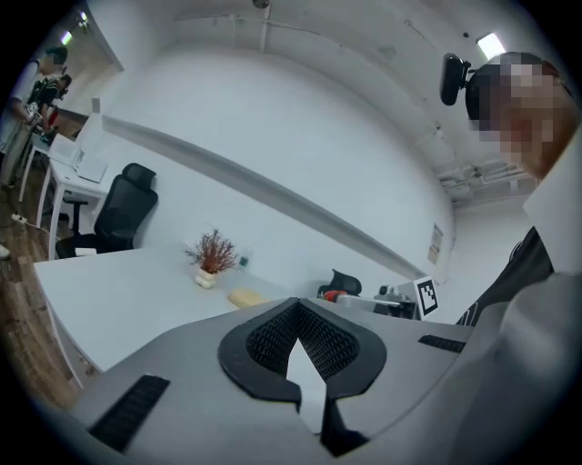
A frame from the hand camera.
farther item, point (341, 250) vs point (207, 173) ... point (341, 250)
farther item, point (297, 232) vs point (419, 252) ... point (419, 252)
point (236, 206) camera range ... 39.9 inches
